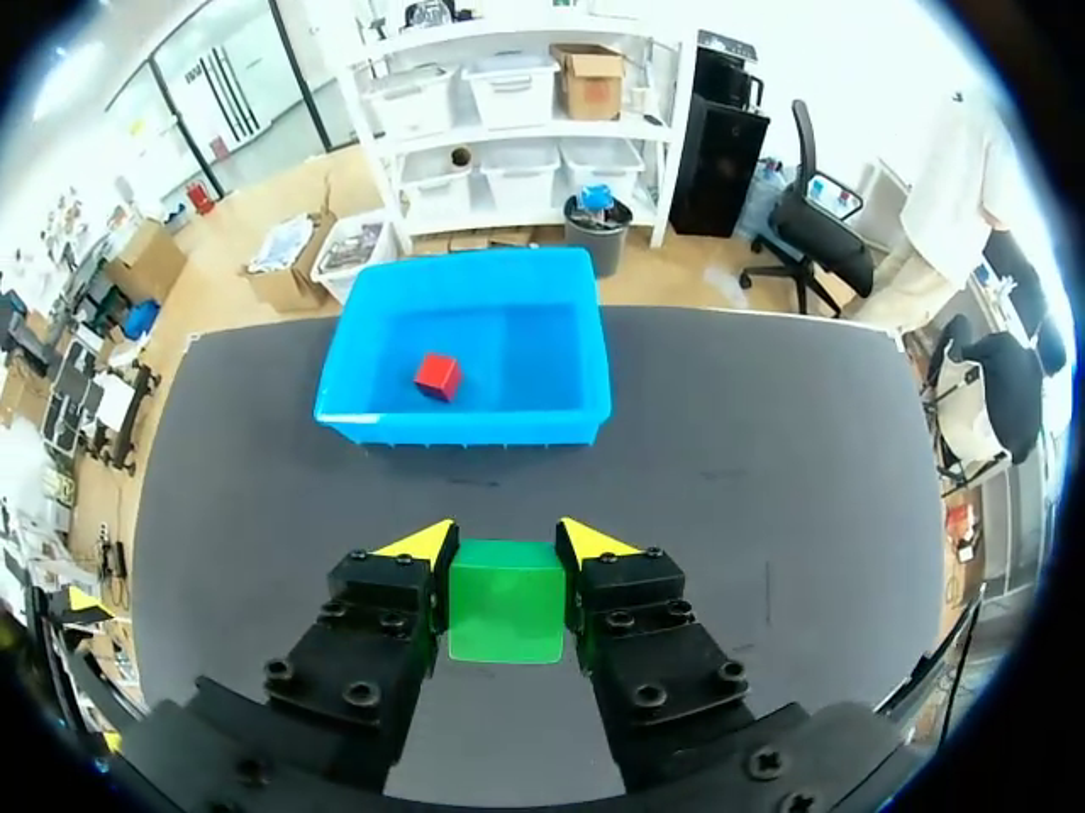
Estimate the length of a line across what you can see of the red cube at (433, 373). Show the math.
Physical size ≈ 3.7 cm
Endpoints: (419, 367), (458, 384)
Apparent size = √((458 − 419)² + (384 − 367)²) = 43 px
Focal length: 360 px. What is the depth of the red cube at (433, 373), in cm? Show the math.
Depth = focal length × physical size ÷ apparent size = 360 × 3.7 ÷ 43 = 31.0 cm
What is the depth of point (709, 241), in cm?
143.3
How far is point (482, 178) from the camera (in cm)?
126.6
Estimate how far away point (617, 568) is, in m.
0.077
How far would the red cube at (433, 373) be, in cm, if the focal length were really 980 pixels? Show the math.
Depth = focal length × physical size ÷ apparent size = 980 × 3.7 ÷ 43 = 84.3 cm
